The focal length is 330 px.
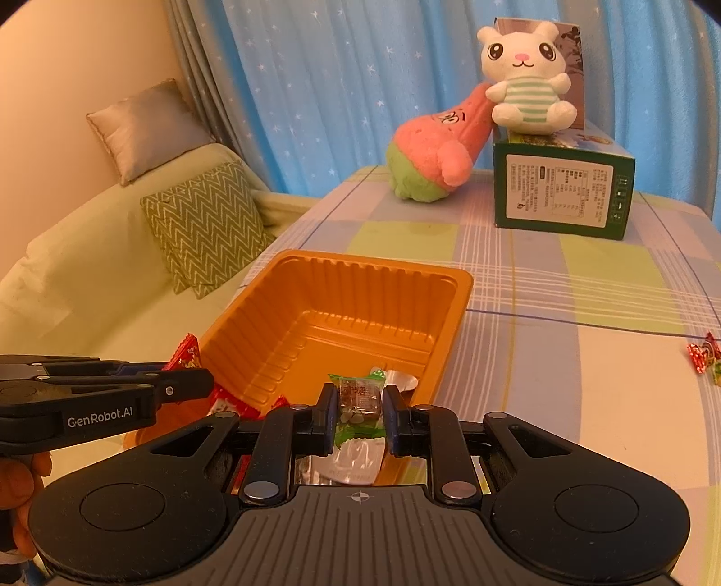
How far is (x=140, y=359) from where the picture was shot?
0.902 meters

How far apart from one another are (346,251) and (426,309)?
19.0 cm

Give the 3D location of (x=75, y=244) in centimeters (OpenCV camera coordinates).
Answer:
(-97.3, -23.0, 83.0)

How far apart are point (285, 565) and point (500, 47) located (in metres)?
0.525

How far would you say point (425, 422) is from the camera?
0.096 meters

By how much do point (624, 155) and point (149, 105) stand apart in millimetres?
1529

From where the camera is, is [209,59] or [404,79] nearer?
[404,79]

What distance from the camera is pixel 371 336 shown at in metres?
0.344

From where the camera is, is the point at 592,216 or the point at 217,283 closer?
the point at 592,216

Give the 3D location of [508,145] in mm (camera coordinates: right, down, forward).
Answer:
(190, -212, 364)

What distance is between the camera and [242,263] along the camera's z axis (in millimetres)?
1158

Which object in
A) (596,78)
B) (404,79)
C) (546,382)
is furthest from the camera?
(404,79)

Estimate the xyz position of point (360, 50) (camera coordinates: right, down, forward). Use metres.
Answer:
(0.002, -0.701, 0.708)

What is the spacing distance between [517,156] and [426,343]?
27.3cm

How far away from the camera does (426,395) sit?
209 mm

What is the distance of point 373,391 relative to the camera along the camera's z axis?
0.133 meters

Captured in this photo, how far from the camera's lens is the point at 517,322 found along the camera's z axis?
12.48 inches

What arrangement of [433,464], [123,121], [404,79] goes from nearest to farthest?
1. [433,464]
2. [404,79]
3. [123,121]

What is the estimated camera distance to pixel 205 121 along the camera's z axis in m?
1.216

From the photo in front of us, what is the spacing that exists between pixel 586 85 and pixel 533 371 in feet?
1.907

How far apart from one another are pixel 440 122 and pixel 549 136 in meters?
0.189

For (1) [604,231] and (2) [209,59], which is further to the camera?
(2) [209,59]

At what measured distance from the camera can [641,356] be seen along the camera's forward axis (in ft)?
0.807
